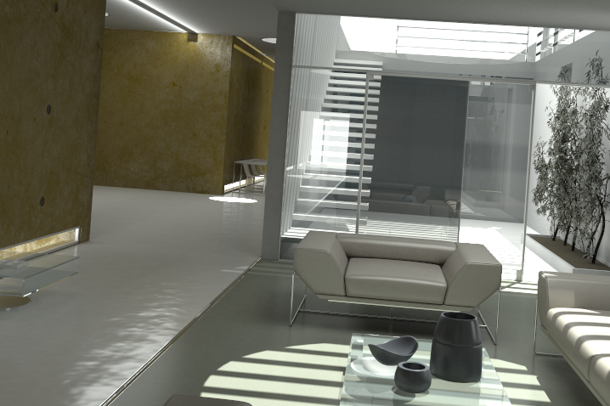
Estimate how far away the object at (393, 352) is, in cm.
401.4
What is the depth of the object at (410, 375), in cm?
362.3
